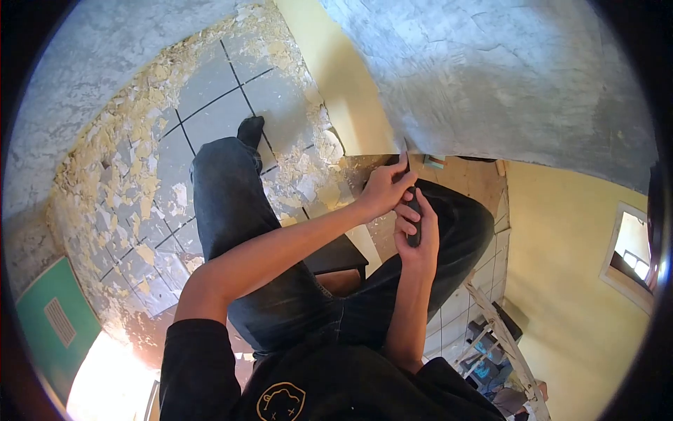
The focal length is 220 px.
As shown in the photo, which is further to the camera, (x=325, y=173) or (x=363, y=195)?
(x=325, y=173)

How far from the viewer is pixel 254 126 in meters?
0.697

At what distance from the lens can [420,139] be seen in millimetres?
339

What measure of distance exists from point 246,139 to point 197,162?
0.513m

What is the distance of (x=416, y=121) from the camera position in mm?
325

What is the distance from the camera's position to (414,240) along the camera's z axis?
30.5 centimetres

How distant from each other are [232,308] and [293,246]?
0.182 m

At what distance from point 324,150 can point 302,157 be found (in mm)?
87

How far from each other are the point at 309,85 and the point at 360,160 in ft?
1.206

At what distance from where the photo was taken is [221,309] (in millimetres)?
224

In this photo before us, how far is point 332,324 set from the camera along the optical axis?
1.333ft

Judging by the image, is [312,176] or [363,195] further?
[312,176]

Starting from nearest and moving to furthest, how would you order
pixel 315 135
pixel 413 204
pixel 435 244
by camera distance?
pixel 435 244 < pixel 413 204 < pixel 315 135

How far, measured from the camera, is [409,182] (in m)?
0.344

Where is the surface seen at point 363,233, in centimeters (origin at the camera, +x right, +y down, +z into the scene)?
(12.7, 7.8, 90.2)

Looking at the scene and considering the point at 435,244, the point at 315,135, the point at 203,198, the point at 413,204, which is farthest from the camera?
the point at 315,135

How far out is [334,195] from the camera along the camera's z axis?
33.53 inches

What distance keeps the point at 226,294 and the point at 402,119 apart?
15.68 inches

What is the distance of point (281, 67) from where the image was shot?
2.198 feet

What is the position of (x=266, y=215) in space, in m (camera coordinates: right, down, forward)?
(-0.099, 0.001, 0.309)

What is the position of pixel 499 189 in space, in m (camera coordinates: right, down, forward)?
(1.067, -0.169, 1.078)

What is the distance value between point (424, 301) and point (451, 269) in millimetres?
131

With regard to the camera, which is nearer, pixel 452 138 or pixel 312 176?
pixel 452 138
